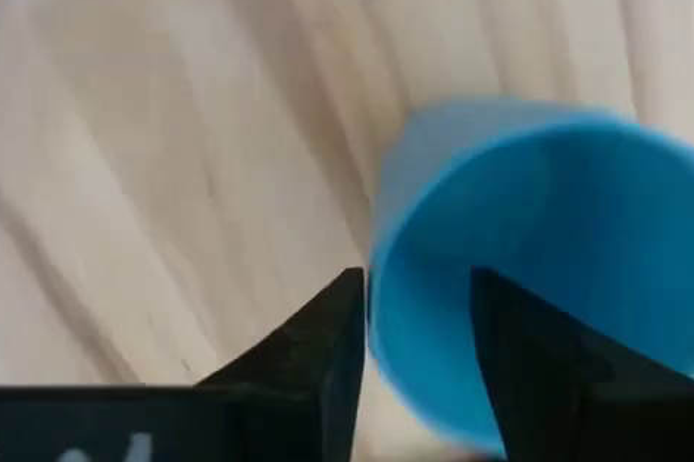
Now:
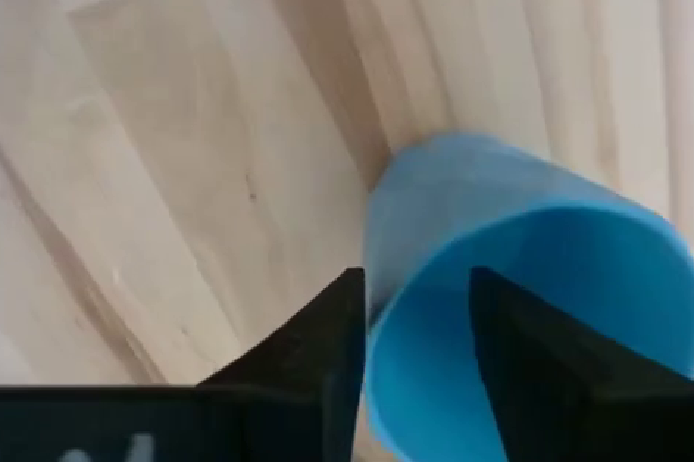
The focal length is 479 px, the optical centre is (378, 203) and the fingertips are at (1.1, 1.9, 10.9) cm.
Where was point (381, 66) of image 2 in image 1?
[331, 49]
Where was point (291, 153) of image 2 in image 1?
[249, 146]
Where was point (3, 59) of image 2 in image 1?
out of view
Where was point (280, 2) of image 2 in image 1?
out of view
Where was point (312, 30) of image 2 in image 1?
[260, 17]
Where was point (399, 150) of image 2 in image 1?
[356, 133]
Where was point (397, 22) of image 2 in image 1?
[344, 4]
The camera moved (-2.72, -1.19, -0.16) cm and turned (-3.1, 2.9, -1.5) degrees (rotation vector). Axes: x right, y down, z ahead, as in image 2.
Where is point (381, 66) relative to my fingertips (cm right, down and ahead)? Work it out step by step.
Match in image 1: (331, 49)
Lens distortion: small
Corrected for the turn = (331, 49) rotated by (3.1, -2.9, 1.5) degrees = (310, 17)
Shift in x = 310 − 381 = -71 px
Pixels from centre = 310 − 378 = -68 px
Depth = (focal length × move right − pixels from centre × move ahead) / shift = (479 × (-2.72) − (-68) × (-0.16)) / (-71) = (-1302.88 − 10.88) / (-71) = -1313.76 / (-71) = 18.5 cm
Right of the camera = (x − centre x) × depth / focal length = (381 − 378) × 18.5 / 479 = 0.1 cm
Down from the camera = (y − centre y) × depth / focal length = (66 − 203) × 18.5 / 479 = -5.3 cm
From the fingertips = (right, down, depth) − fingertips = (0.1, -5.3, 18.5) − (1.1, 1.9, 10.9) = (-1.0, -7.2, 7.6) cm
Between the fingers? no
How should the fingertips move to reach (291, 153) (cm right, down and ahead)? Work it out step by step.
Match in image 1: (249, 146)
Lens distortion: small
Corrected for the turn = (249, 146) rotated by (3.1, -2.9, 1.5) degrees = (223, 115)
Shift in x = 223 − 291 = -68 px
Pixels from centre = 223 − 378 = -155 px
Depth = (focal length × move right − pixels from centre × move ahead) / shift = (479 × (-2.72) − (-155) × (-0.16)) / (-68) = (-1302.88 − 24.8) / (-68) = -1327.68 / (-68) = 19.5 cm
Right of the camera = (x − centre x) × depth / focal length = (291 − 378) × 19.5 / 479 = -3.5 cm
Down from the camera = (y − centre y) × depth / focal length = (153 − 203) × 19.5 / 479 = -2.0 cm
From the fingertips = (right, down, depth) − fingertips = (-3.5, -2.0, 19.5) − (1.1, 1.9, 10.9) = (-4.6, -3.9, 8.6) cm
Between the fingers? no
